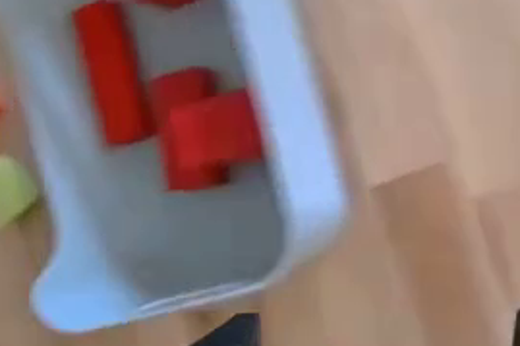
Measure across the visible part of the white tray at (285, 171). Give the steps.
Real size ≈ 14.3 cm
Edges: (26, 115), (305, 44)
Apparent size = √((305 − 26)² + (115 − 44)²) = 288 px
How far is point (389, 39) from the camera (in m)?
0.297
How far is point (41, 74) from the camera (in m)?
0.320
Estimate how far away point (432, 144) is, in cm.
29.4
